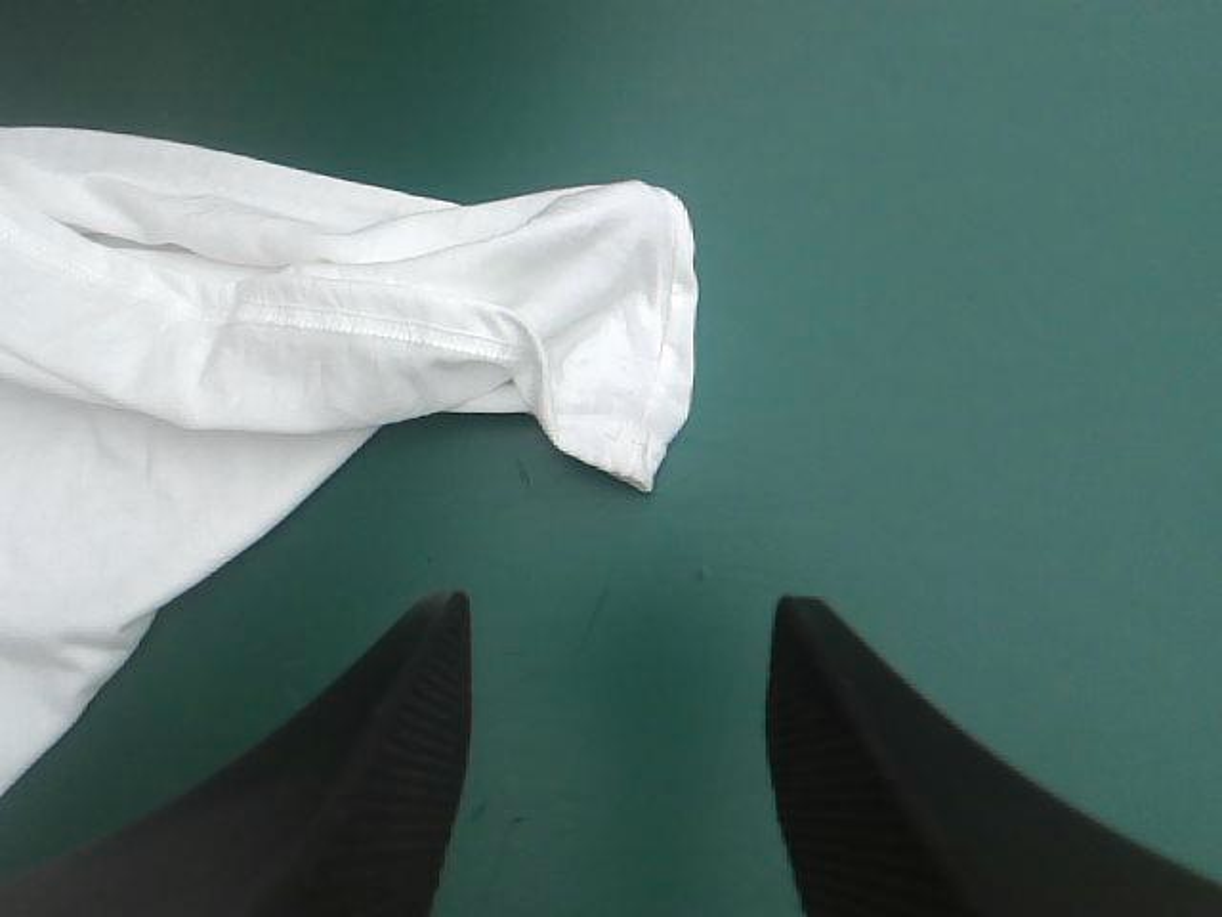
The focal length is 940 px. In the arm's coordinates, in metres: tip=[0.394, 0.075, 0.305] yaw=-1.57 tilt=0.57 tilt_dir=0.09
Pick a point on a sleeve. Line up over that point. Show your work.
Sleeve: at (611, 325)
Spot straight below the gripper: (642, 631)
Offset right in the image: about -0.014 m
Offset up in the image: about 0.113 m
Image right, in the arm's axes = (cos(yaw), sin(yaw)) = (cos(-1.57), sin(-1.57)) = (0.001, -1.000)
Image up, in the arm's axes = (-sin(yaw), cos(yaw)) = (1.000, 0.001)
Move = offset right * image right + offset up * image up = -0.014 * (0.001, -1.000) + 0.113 * (1.000, 0.001) = (0.113, 0.014) m
New position = tip + move = (0.394, 0.075) + (0.113, 0.014) = (0.507, 0.089) m
Length of the move = sqrt(0.113^2 + 0.014^2) = 0.114 m
Already lined up (within 0.02 m)? 0.114 >= 0.02, so no
